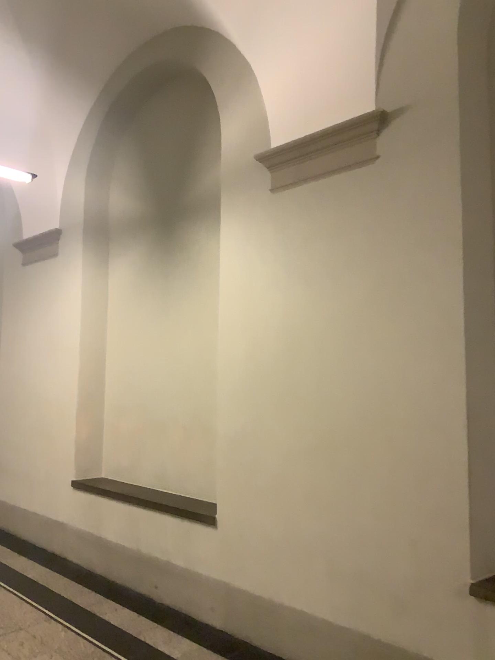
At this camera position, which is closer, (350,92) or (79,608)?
(350,92)

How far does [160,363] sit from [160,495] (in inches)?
42.1

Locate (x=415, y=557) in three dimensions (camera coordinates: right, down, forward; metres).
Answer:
(0.82, 1.14, 2.67)

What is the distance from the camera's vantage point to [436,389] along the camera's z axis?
2668mm

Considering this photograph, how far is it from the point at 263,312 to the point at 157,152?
85.1 inches

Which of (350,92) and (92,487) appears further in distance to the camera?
(92,487)

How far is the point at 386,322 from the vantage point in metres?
2.88

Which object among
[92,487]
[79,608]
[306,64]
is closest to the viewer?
[306,64]

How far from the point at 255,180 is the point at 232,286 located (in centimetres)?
72

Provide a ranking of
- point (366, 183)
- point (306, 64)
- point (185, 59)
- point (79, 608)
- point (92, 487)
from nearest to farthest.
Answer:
point (366, 183), point (306, 64), point (79, 608), point (185, 59), point (92, 487)

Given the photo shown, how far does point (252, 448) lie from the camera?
346 centimetres

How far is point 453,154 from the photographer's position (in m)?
2.69

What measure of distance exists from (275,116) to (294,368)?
1.62 metres

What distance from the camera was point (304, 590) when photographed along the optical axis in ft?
10.2

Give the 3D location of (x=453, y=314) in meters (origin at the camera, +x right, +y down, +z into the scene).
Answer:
(1.00, -0.04, 2.63)

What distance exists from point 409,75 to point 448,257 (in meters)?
1.02

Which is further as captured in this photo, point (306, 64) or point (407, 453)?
point (306, 64)

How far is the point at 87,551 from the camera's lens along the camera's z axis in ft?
15.2

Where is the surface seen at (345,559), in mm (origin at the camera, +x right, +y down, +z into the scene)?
(532, 1271, 2938)

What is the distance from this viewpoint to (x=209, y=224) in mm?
4375

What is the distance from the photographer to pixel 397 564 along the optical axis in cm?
273

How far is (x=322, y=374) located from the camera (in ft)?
10.3

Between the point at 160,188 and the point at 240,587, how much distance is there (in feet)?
10.5
